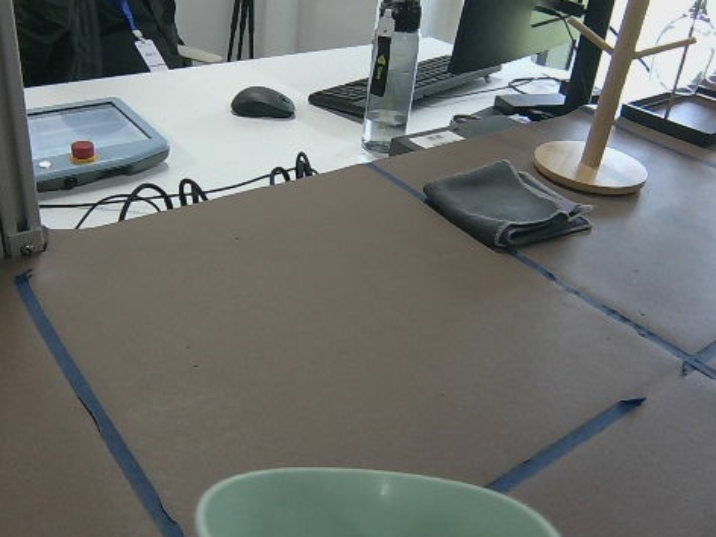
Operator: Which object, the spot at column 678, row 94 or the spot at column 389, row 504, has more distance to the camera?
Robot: spot at column 678, row 94
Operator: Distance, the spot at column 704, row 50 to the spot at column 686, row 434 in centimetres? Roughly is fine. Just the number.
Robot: 80
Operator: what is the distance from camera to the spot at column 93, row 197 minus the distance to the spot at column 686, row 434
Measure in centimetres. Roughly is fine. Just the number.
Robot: 39
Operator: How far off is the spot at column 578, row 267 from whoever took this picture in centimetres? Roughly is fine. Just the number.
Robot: 66
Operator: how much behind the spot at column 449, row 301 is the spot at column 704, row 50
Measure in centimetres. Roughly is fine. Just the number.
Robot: 49
